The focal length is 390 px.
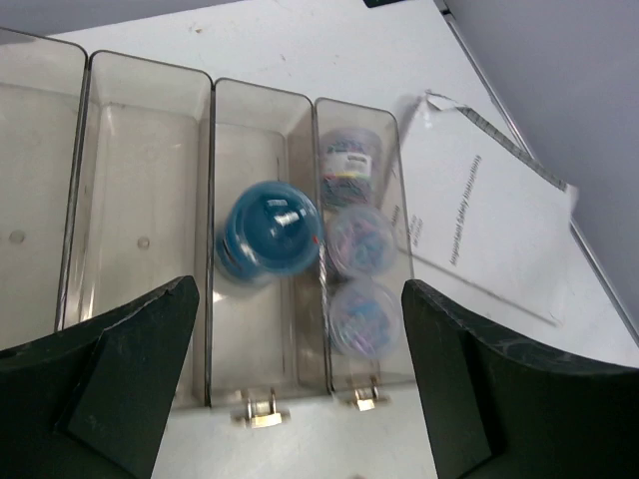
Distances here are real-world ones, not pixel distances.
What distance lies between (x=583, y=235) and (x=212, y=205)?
0.522 meters

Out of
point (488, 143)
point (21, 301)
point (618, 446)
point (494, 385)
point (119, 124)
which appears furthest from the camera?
point (488, 143)

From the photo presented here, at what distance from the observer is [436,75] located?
466mm

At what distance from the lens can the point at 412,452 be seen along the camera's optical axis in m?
0.339

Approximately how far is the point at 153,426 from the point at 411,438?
0.954 feet

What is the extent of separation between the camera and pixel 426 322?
119mm

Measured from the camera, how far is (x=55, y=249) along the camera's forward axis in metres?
0.266

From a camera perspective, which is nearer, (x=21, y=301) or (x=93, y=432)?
(x=93, y=432)

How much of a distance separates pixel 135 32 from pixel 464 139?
1.110ft

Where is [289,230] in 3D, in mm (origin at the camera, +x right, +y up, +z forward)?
(-15, 9, 263)

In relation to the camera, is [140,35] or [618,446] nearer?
[618,446]

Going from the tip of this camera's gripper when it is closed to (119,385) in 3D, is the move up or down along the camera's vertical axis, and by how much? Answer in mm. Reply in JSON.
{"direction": "down", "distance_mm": 17}

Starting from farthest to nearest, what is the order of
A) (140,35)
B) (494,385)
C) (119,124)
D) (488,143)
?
(488,143)
(140,35)
(119,124)
(494,385)

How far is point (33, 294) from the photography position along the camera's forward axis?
25.6 cm

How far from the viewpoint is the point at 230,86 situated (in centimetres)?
28.8

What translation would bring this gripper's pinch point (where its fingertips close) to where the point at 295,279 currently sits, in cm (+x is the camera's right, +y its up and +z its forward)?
(-0.9, -1.4, 18.0)

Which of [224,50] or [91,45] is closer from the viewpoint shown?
[91,45]

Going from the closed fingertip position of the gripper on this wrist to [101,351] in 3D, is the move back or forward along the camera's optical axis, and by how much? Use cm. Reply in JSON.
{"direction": "back", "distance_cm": 6.5}

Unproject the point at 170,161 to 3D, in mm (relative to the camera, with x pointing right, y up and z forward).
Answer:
(-113, 66, 312)

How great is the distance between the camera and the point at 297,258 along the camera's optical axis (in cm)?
26.1

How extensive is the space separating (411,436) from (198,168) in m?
0.294

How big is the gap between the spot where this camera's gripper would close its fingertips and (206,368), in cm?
11.9

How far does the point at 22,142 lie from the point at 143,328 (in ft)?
0.816

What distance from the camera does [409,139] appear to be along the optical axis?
0.403 meters

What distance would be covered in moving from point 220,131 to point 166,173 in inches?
2.40

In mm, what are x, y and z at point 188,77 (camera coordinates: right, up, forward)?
(-89, 119, 279)

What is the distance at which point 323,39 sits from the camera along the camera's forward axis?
40.9 cm
